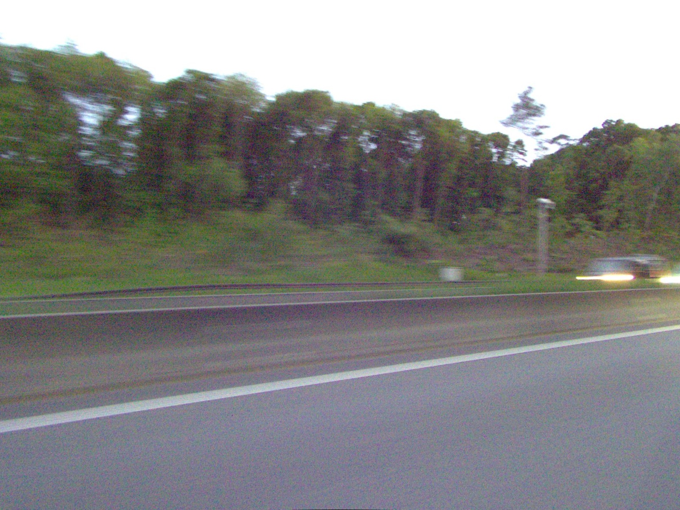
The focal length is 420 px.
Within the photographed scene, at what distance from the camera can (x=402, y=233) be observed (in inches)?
1523

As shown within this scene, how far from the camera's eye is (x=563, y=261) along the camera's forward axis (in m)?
52.2

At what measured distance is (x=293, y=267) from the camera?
105 ft

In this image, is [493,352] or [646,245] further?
[646,245]

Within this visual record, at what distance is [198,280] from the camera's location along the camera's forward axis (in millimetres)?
26456

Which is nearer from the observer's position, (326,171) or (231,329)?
(231,329)

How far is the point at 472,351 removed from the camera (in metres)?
6.97

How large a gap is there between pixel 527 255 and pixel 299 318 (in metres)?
48.4

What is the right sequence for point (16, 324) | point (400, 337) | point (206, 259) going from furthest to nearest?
point (206, 259), point (400, 337), point (16, 324)

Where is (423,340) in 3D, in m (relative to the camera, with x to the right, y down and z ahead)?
(1.38, 1.36, 6.91)

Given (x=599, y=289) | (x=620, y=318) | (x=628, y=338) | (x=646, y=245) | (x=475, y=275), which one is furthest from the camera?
(x=646, y=245)

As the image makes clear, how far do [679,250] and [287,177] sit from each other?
223 ft

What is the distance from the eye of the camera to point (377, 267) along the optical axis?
1369 inches

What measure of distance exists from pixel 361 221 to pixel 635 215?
49.8m

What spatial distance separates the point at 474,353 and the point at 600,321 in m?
4.79

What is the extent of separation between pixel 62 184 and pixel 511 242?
180 feet

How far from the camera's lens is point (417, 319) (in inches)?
275

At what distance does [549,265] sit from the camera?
49.5 metres

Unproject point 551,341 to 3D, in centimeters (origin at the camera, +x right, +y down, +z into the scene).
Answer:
(400, 158, 789)

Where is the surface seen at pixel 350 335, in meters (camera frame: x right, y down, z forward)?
(0.15, 1.16, 6.28)

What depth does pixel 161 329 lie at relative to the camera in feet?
16.4

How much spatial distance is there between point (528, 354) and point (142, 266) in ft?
99.0

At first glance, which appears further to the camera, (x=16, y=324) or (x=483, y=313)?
(x=483, y=313)
